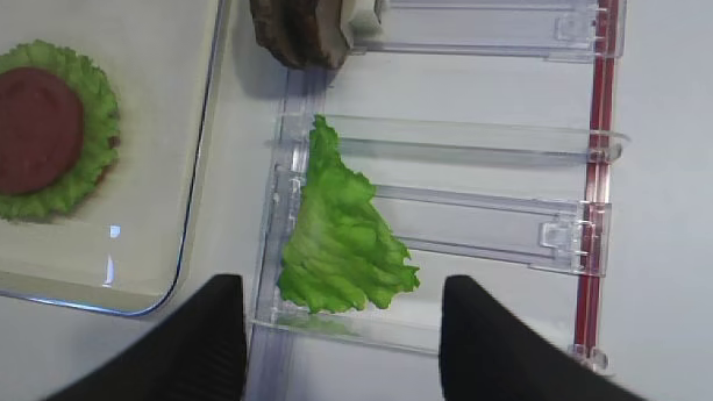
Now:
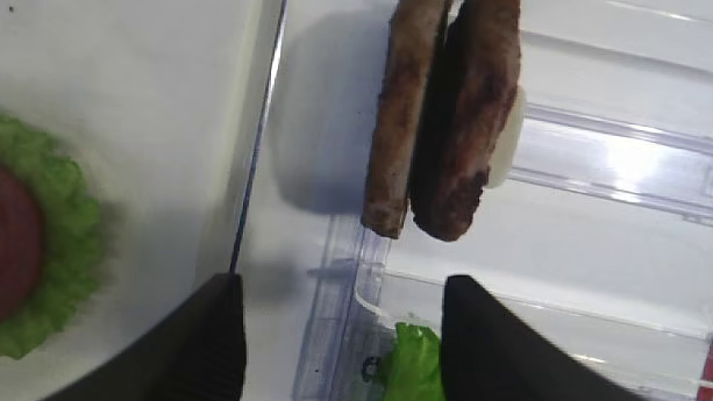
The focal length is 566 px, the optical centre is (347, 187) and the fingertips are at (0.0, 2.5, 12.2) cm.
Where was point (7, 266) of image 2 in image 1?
[58, 142]
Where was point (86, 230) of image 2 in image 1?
[108, 114]
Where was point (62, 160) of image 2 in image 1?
[93, 69]
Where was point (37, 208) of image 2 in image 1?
[78, 103]
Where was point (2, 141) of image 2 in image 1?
[60, 64]
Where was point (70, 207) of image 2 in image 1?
[98, 101]
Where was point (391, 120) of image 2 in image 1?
out of view
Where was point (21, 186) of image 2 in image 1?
[70, 91]
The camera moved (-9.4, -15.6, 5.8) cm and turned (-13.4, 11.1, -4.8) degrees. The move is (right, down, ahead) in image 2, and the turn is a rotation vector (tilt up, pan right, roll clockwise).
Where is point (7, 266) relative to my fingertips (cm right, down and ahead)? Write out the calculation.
In image 1: (58, 142)
Lens distortion: small
Without the rotation = (58, 142) rotated by (13.4, -11.1, 4.8) degrees = (-109, -48)
Parallax in y = -48 - 266 = -314 px
Pixels from centre = -48 - 187 = -235 px
Depth = (focal length · move down - pixels from centre · move ahead) / parallax = (566 · (-15.6) - (-235) · 5.8) / (-314) = (-8829.6 - (-1363)) / (-314) = -7466.6 / (-314) = 23.8 cm
Right of the camera ≈ -14.1 cm
Down from the camera ≈ 3.3 cm
From the fingertips = (right, down, depth) - fingertips = (-14.1, 3.3, 23.8) - (0.0, 2.5, 12.2) = (-14.1, 0.8, 11.6) cm
Between the fingers? no
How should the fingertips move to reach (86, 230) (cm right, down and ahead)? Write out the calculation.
In image 1: (108, 114)
Lens distortion: small
Without the rotation = (108, 114) rotated by (13.4, -11.1, 4.8) degrees = (-43, -74)
Parallax in y = -74 - 230 = -304 px
Pixels from centre = -74 - 187 = -261 px
Depth = (focal length · move down - pixels from centre · move ahead) / parallax = (566 · (-15.6) - (-261) · 5.8) / (-304) = (-8829.6 - (-1513.8)) / (-304) = -7315.8 / (-304) = 24.1 cm
Right of the camera = (x - centre x) · depth / focal length = (86 - 347) · 24.1 / 566 = -11.1 cm
Down from the camera = (y - centre y) · depth / focal length = (230 - 187) · 24.1 / 566 = 1.8 cm
From the fingertips = (right, down, depth) - fingertips = (-11.1, 1.8, 24.1) - (0.0, 2.5, 12.2) = (-11.1, -0.7, 11.9) cm
Between the fingers? no
